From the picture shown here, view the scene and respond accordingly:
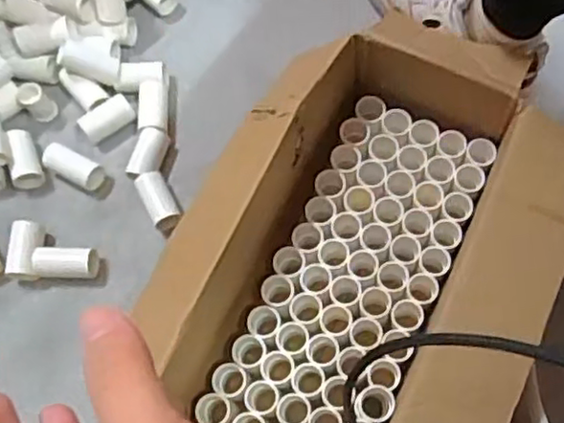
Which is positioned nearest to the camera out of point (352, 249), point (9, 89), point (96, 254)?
point (352, 249)

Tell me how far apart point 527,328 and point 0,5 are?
590mm

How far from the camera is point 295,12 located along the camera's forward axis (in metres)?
0.769

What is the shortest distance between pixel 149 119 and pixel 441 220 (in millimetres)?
320

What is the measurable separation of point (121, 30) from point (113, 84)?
0.064m

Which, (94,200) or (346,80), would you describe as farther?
(94,200)

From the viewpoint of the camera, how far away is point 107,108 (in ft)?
2.341

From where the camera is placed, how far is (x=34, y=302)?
2.187 ft

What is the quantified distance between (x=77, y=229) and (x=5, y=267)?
75mm

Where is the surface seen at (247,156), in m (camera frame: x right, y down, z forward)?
(-0.026, -0.045, 0.582)

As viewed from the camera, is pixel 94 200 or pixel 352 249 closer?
pixel 352 249

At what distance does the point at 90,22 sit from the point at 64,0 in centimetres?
3.0

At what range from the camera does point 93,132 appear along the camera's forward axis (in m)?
0.711

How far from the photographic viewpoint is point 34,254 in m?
0.657

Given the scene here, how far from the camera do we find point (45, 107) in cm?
73.5

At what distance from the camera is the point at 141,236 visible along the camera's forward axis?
69.1cm

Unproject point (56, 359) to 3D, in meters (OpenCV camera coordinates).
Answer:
(-0.217, 0.148, 0.652)

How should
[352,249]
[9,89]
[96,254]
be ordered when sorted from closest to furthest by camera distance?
[352,249] < [96,254] < [9,89]

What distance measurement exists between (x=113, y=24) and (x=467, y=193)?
0.419 m

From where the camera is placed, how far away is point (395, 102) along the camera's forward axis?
2.125ft

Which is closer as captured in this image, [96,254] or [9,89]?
[96,254]

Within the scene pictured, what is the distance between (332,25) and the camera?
75.9 centimetres

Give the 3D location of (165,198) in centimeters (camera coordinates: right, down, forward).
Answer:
(-11.1, -0.9, 66.9)
